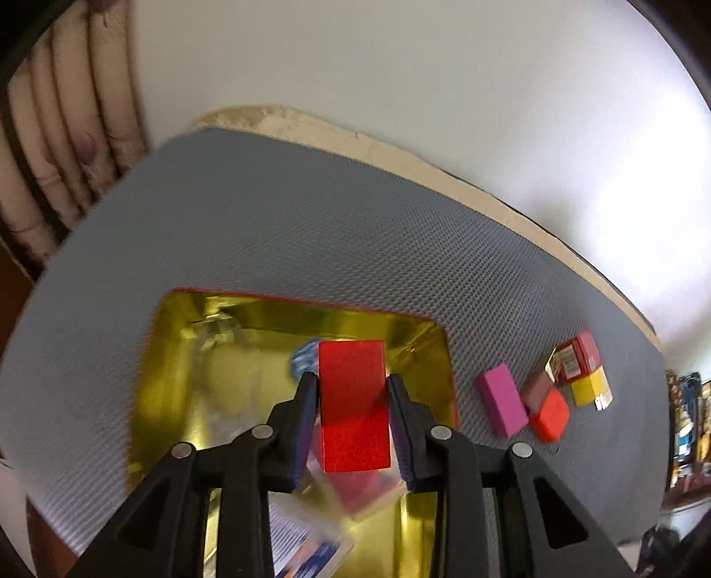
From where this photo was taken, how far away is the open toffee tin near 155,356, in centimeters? 13.5 cm
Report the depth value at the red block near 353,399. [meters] 0.111 m
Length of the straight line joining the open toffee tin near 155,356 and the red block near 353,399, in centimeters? 12.5 cm
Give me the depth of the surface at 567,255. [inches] 15.1 in
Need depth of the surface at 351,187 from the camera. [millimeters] 306 mm
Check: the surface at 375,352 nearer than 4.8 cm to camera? No
